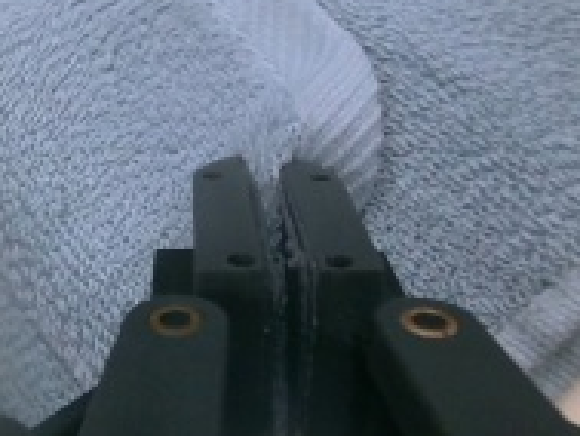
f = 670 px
The range from the camera to the towel seen at (x=13, y=69) is 16 cm.
The range from the camera to point (x=26, y=161) is 15 cm.
The range from the camera to point (x=464, y=274) is 11 cm.
The range from the camera to point (x=16, y=314) is 13 cm.
